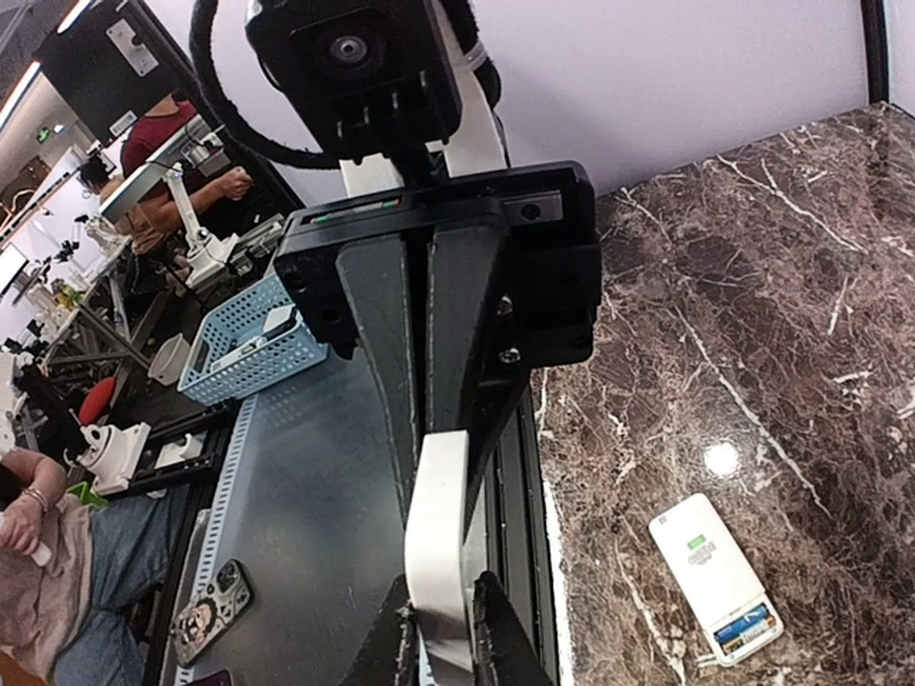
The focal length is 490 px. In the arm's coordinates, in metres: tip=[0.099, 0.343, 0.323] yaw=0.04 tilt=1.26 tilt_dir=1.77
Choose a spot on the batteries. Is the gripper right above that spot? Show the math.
Batteries: pixel (747, 629)
Spot straight below the gripper: (446, 592)
Offset right in the image ~ 0.092 m
Offset up in the image ~ 0.010 m, after correcting for the viewing angle (in raw pixels, the point is below the landing spot)
Image right, in the arm's axes = (cos(yaw), sin(yaw)) = (cos(0.04), sin(0.04)) = (0.999, 0.040)
Image up, in the arm's axes = (-sin(yaw), cos(yaw)) = (-0.040, 0.999)
Move = offset right * image right + offset up * image up = 0.092 * (0.999, 0.040) + 0.010 * (-0.040, 0.999) = (0.092, 0.014) m
Target = tip + move = (0.099, 0.343) + (0.092, 0.014) = (0.191, 0.357) m
Length of the move = sqrt(0.092**2 + 0.014**2) = 0.093 m
Lined up (within 0.02 m)? 0.093 >= 0.02, so no
